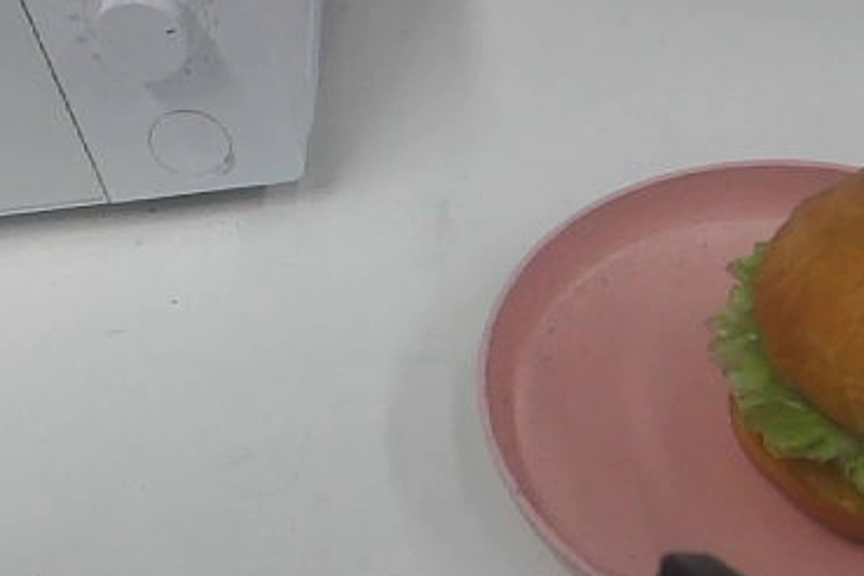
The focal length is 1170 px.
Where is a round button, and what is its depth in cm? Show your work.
Location: (188, 141)
Edges: (151, 142), (230, 142)
Size in pixels = 230 − 151 = 79 px
True size ≈ 3.4 cm
Depth = focal length × true size ÷ size in pixels = 1170 × 3.4 ÷ 79 = 50.4 cm
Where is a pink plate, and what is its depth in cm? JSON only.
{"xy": [605, 392], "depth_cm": 43.6}
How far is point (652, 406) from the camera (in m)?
0.429
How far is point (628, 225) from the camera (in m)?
0.471
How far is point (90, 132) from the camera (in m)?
0.499
